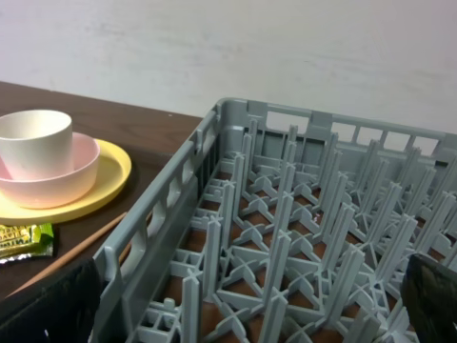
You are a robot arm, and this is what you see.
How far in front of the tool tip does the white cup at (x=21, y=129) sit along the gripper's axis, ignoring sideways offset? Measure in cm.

25.2 centimetres in the pointing direction.

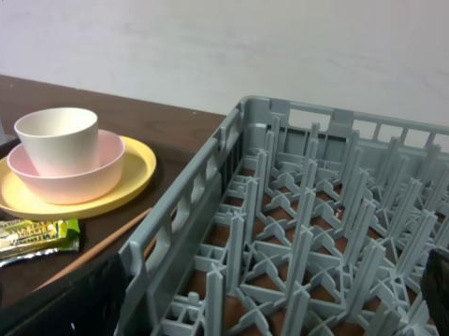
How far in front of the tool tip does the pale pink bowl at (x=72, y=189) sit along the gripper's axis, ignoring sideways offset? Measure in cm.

21.2 centimetres in the pointing direction.

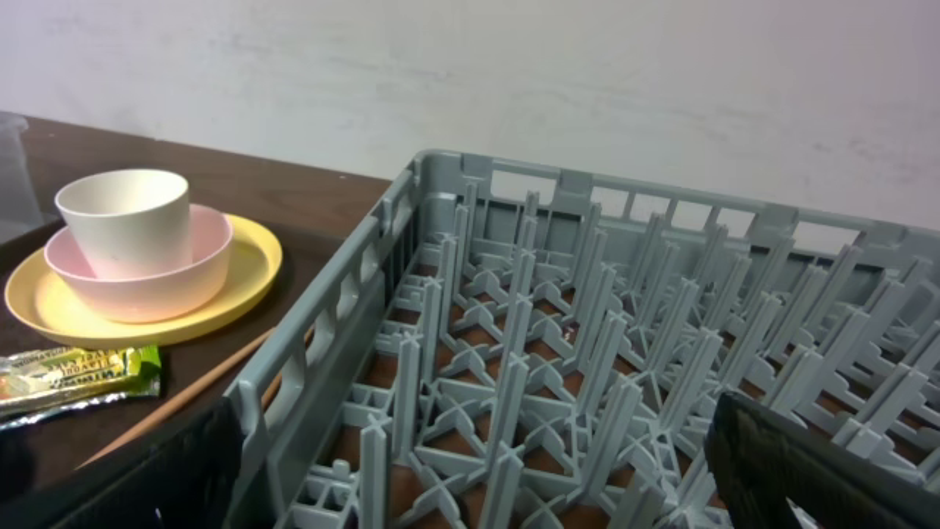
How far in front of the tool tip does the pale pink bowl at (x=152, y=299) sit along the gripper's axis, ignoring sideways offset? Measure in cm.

21.1 centimetres in the pointing direction.

